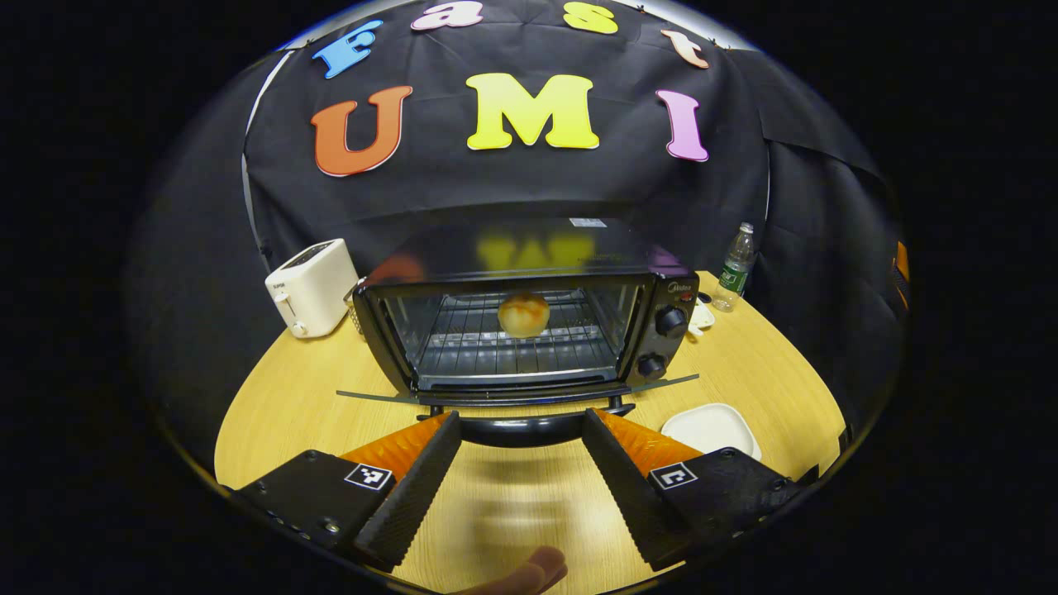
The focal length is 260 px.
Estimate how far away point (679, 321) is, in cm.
22.0
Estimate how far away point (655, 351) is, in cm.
25.6
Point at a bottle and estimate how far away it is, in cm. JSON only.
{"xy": [740, 259], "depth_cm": 37.3}
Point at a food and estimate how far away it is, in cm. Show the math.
Position in the image: (523, 312)
Edge pixels: (498, 315), (549, 315)
Size in pixels = 549 - 498 = 51 px
True size ≈ 6.4 cm
Depth = focal length × true size / size in pixels = 260 × 6.4 / 51 = 32.6 cm
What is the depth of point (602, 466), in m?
0.105
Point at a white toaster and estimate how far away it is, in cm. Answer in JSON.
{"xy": [310, 283], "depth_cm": 34.7}
